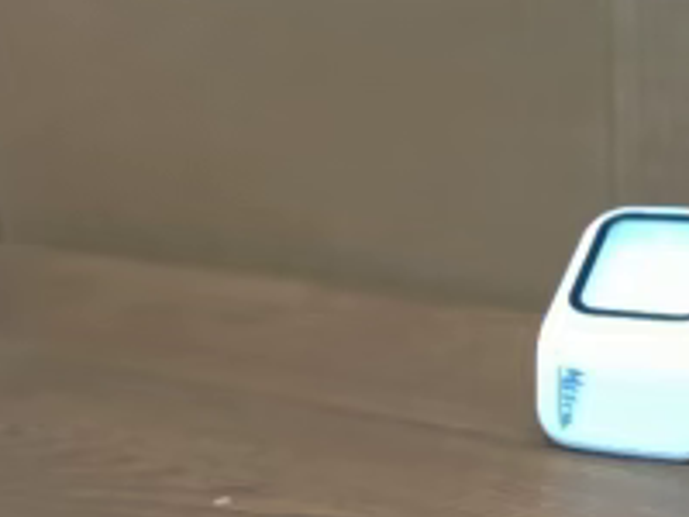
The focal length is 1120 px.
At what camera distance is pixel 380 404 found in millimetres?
616

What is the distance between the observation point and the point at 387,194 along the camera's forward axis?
78.7 centimetres

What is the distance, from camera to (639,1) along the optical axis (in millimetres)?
628

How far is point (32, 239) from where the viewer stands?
3.555 feet

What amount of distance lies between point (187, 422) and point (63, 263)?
364 mm

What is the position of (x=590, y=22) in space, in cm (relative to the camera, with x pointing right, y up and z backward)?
(14.4, 13.5, -65.0)

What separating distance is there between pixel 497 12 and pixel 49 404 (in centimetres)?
35.4

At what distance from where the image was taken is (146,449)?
0.60m

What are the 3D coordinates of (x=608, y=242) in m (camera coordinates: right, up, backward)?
(0.137, 0.008, -0.570)

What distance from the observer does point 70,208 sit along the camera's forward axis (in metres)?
1.03

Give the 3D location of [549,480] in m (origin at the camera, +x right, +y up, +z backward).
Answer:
(0.097, -0.104, -0.511)

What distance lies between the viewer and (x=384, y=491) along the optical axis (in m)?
0.52

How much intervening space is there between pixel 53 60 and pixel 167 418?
449 mm

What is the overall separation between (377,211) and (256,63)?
138 millimetres

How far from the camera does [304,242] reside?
85.1cm

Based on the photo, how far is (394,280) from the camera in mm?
806

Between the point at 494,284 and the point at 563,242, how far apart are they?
0.06 metres
